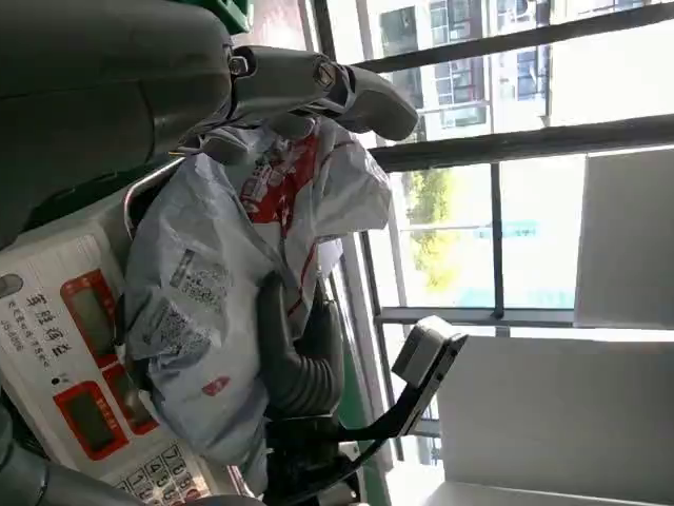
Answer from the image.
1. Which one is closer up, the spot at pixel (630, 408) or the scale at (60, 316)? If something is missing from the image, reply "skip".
scale at (60, 316)
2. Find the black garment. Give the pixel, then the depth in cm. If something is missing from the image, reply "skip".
skip
